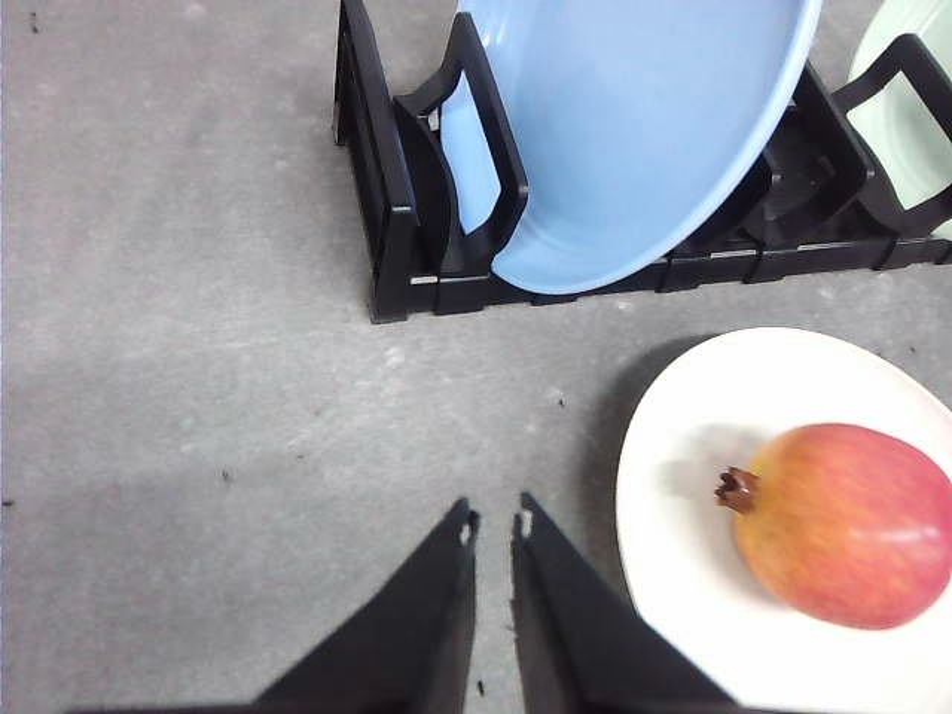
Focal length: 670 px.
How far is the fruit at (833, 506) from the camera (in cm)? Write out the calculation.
True size ≈ 7.2 cm
Edge pixels: (833, 424), (833, 621)
Apparent size = 621 - 424 = 197 px
Depth = focal length * true size / apparent size = 670 * 7.2 / 197 = 24.5 cm
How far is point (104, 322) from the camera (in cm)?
28.3
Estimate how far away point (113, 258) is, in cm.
29.7
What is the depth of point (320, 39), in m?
0.391
